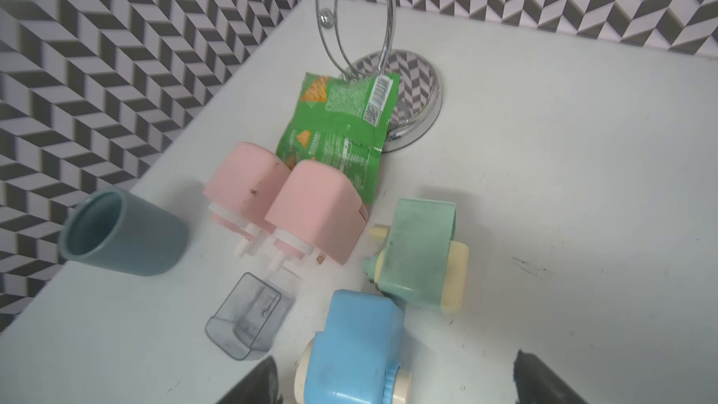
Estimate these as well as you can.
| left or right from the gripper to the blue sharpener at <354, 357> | Left. |
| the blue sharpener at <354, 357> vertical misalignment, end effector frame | Down 8 centimeters. |
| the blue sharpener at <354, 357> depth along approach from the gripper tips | 6 centimeters. |
